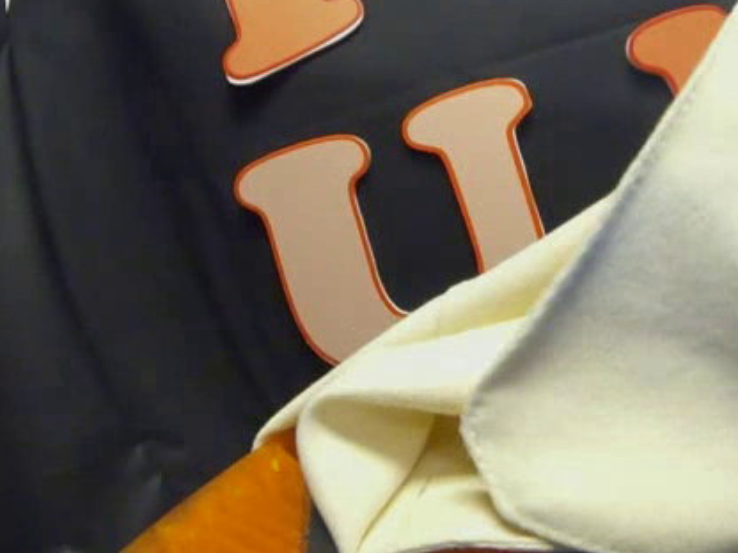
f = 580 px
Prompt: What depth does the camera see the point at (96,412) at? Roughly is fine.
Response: Approx. 59 centimeters

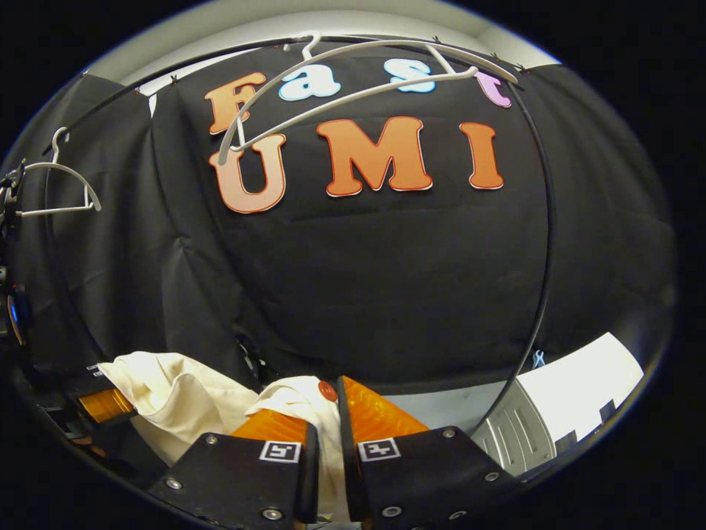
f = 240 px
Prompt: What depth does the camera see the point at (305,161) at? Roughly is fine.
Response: Approx. 74 centimeters

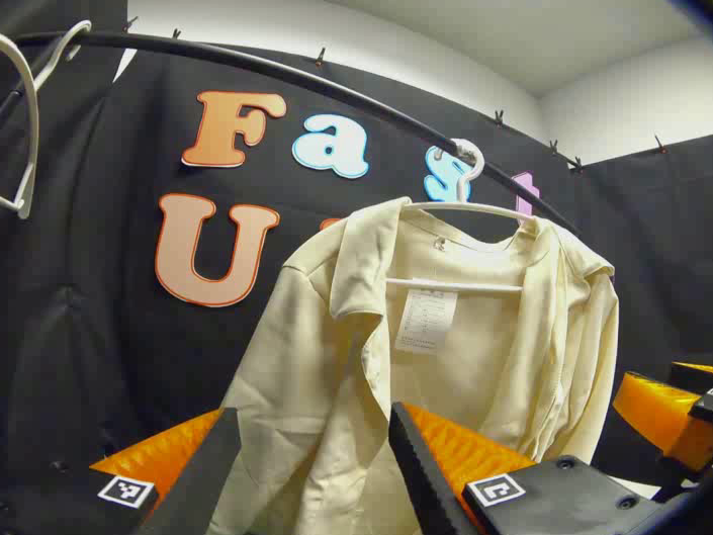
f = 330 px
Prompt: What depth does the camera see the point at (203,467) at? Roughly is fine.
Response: Approx. 8 centimeters

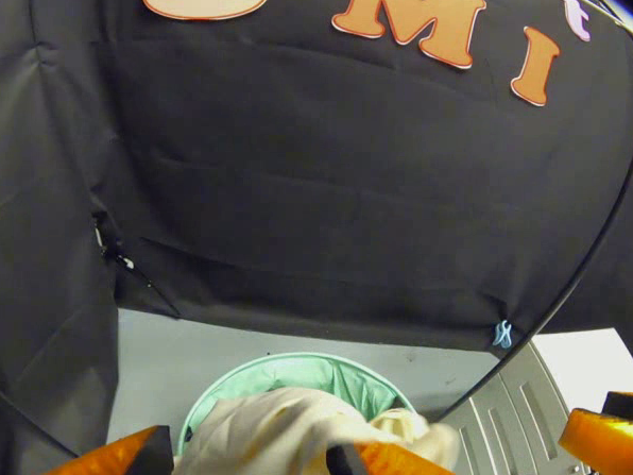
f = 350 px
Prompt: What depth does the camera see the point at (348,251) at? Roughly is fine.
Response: Approx. 89 centimeters

